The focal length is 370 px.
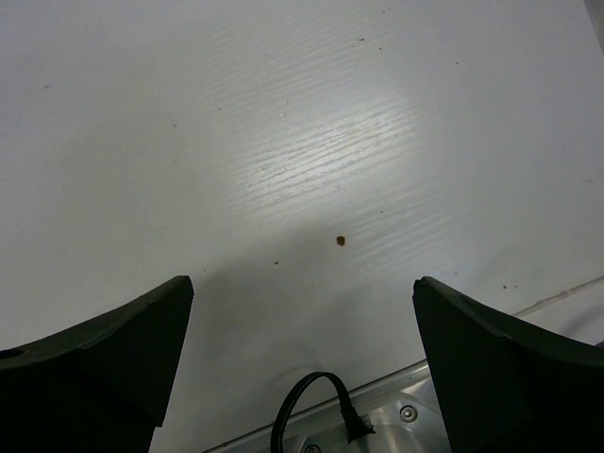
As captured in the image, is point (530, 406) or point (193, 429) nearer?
point (530, 406)

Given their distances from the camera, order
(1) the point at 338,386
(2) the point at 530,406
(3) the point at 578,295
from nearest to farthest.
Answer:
(2) the point at 530,406, (1) the point at 338,386, (3) the point at 578,295

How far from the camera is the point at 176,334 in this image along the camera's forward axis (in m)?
0.131

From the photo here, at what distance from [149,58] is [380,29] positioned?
13.3cm

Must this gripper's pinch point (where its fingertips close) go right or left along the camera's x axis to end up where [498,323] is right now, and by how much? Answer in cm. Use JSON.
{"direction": "right", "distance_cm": 5.2}

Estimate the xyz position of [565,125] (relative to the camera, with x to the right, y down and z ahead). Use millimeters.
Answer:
(149, -61, 213)

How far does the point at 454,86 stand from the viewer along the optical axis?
0.212 m

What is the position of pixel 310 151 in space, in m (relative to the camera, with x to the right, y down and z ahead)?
(0.001, -0.045, 0.212)

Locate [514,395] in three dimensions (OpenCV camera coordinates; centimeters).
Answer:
(4.5, 3.6, 8.0)

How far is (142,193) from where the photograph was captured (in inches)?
8.36

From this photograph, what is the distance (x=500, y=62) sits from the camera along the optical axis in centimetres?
21.1

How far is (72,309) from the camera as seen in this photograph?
215 millimetres

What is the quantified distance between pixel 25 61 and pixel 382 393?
0.278 metres

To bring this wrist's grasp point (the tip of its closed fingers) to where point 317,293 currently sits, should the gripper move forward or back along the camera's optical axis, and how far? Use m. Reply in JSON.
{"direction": "forward", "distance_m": 0.067}

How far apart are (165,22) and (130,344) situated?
0.191 metres

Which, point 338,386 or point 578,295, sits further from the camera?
point 578,295

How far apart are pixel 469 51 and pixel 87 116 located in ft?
0.729

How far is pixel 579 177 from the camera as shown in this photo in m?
0.214

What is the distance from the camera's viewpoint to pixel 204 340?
216 mm

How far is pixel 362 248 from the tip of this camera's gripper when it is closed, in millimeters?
75

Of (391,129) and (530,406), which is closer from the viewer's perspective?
(530,406)

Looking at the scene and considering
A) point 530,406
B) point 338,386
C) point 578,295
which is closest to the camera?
point 530,406

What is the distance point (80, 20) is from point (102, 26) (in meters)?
0.013

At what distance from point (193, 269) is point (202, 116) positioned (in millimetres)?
88

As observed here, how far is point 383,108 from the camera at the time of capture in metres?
0.212

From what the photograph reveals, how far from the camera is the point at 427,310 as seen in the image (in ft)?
0.441

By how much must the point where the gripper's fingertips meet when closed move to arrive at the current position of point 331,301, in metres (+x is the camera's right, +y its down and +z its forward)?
(0.016, 0.019, 0.067)
